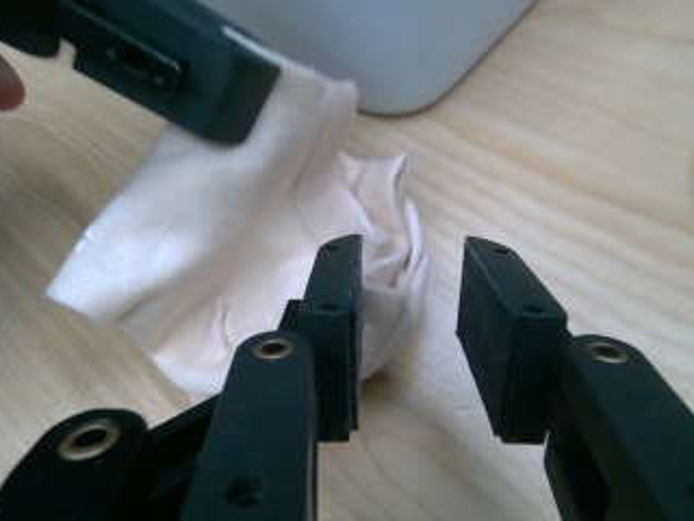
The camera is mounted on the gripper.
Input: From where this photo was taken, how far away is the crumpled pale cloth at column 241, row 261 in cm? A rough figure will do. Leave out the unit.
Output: 11
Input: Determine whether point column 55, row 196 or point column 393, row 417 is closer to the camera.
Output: point column 393, row 417
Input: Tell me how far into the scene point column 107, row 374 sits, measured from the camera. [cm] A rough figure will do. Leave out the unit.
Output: 15
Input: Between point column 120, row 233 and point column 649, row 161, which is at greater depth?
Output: point column 649, row 161
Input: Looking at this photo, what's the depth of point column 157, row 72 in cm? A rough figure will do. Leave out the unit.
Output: 10
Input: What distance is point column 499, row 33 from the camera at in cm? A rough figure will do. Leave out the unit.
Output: 21
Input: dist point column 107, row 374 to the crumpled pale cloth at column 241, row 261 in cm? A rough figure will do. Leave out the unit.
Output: 7
